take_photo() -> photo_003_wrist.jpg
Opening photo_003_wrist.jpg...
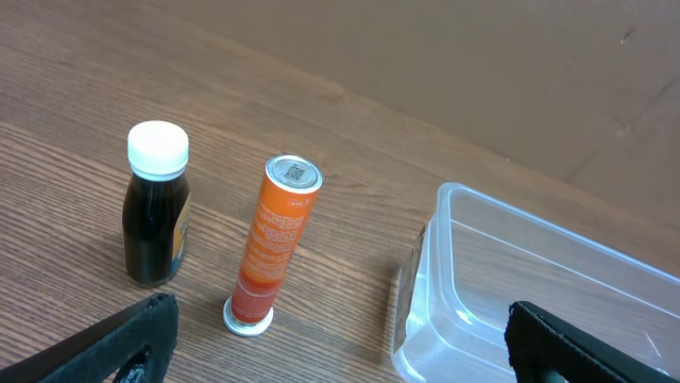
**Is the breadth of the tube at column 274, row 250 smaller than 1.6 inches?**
Yep

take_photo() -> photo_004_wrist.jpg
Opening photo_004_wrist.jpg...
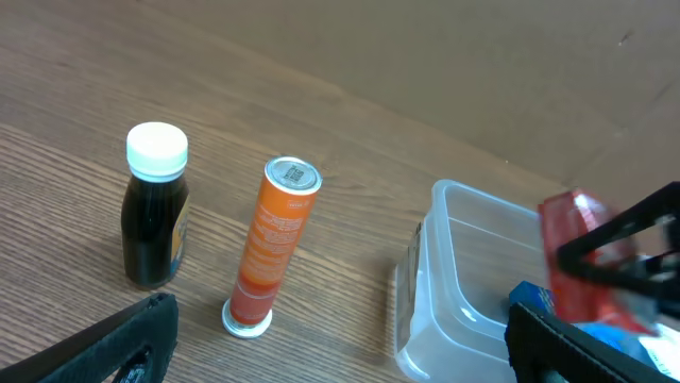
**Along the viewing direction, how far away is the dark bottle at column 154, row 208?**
7.5 inches

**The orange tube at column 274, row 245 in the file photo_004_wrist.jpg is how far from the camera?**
6.9 inches

